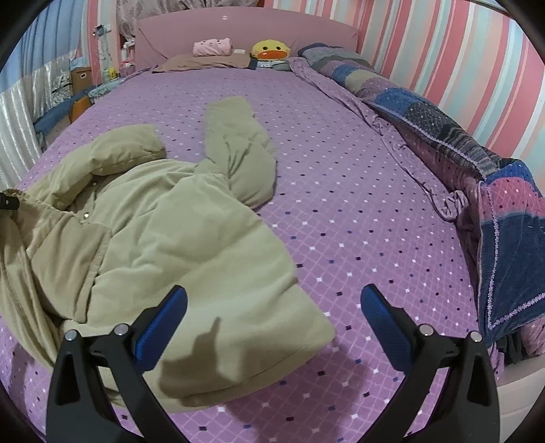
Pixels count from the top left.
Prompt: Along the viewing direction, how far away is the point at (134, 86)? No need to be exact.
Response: Around 84 centimetres.

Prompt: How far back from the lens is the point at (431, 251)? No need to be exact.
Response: Around 34 centimetres.

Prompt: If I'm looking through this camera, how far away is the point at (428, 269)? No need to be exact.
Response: Around 31 centimetres.

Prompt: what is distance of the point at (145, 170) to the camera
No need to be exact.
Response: Around 31 centimetres.

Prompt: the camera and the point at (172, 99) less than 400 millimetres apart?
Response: No.

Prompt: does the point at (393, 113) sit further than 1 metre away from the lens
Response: No.

